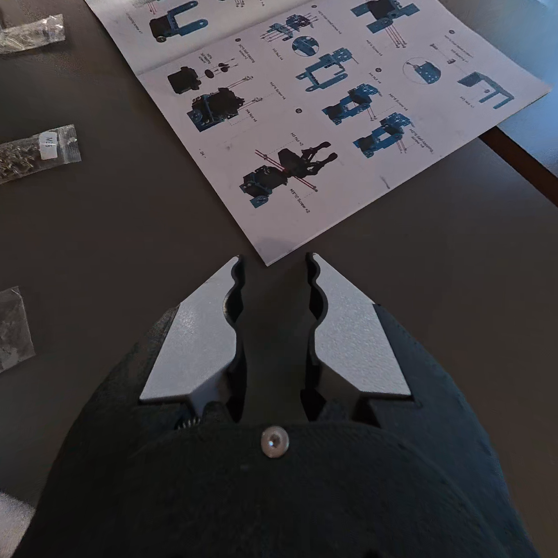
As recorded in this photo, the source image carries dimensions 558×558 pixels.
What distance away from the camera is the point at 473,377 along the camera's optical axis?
0.440 ft

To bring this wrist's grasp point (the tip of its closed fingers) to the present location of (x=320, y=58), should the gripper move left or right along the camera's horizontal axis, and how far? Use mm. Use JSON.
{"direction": "right", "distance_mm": 39}

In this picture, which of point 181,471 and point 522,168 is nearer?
point 181,471

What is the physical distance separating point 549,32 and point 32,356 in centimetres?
48.9

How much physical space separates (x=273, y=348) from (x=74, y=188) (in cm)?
18.2

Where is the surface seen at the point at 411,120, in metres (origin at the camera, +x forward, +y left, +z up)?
(0.189, -0.107, 0.127)

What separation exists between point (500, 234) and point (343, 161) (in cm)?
11.9

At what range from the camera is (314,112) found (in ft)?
0.626

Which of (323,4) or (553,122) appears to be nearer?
(553,122)

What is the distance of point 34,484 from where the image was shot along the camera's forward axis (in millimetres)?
118

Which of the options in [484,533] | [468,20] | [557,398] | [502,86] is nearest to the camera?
[484,533]

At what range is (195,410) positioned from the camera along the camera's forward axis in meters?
0.064

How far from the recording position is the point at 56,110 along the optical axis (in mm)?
191

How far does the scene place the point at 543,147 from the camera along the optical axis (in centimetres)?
18.1

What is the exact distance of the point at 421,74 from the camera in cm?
20.3

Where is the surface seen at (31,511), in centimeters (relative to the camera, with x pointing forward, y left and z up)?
(11.5, 12.1, -11.3)

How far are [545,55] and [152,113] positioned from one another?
0.348m

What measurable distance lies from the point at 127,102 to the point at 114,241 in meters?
0.127

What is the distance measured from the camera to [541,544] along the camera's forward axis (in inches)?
4.43

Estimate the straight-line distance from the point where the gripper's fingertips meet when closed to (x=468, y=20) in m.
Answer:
0.304

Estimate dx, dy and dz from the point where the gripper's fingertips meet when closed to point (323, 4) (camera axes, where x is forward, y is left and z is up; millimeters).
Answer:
(73, -44, 253)

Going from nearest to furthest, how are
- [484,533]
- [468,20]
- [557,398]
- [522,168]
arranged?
[484,533]
[557,398]
[522,168]
[468,20]

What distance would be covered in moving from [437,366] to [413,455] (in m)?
0.032

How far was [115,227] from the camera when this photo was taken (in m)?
0.161

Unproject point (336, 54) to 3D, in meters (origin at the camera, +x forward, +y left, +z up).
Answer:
(0.209, -0.052, 0.200)

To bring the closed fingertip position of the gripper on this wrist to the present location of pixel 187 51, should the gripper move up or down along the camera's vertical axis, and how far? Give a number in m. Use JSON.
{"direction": "up", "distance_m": 0.191}

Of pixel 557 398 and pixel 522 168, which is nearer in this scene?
pixel 557 398
